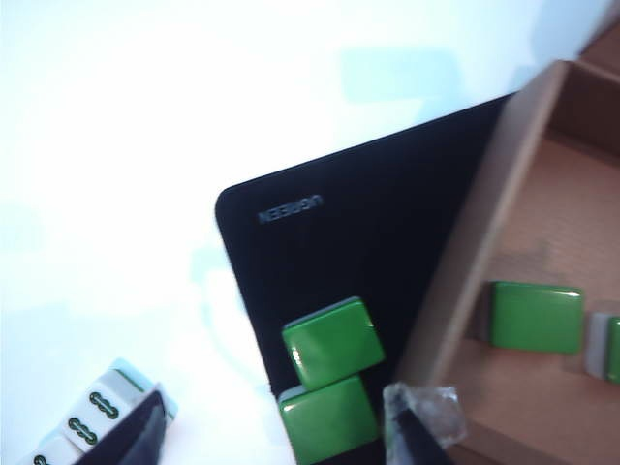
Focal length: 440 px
> Which is in closer range of the fingertips, the tile at pixel (332, 343) or the box at pixel (539, 220)?
1: the box
2: the tile
2
